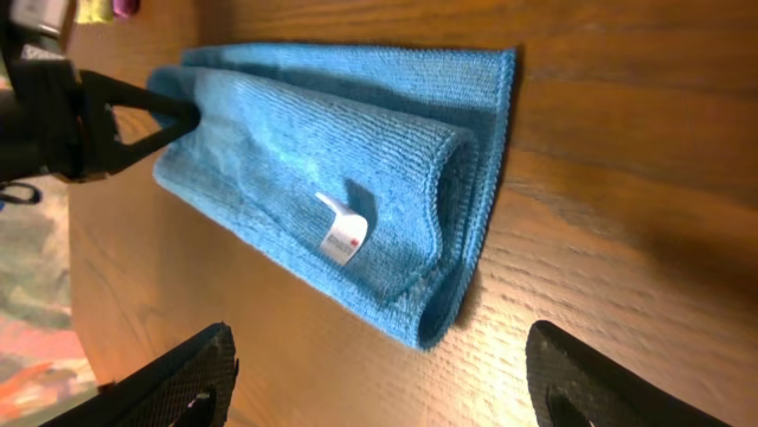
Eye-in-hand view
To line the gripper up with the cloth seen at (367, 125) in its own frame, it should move 0.4 centimetres left and 3.8 centimetres up.
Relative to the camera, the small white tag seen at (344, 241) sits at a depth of 17.9 centimetres.
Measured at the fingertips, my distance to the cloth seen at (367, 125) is 9.2 centimetres.
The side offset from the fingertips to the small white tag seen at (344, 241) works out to 1.5 centimetres left.
